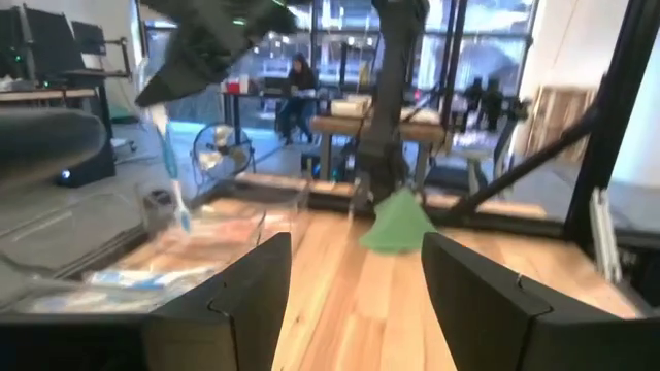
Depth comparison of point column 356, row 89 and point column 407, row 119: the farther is point column 356, row 89.
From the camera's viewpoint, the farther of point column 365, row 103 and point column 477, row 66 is point column 477, row 66.
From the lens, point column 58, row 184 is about 10.4 feet away.
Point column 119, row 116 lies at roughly 14.4 feet from the camera.
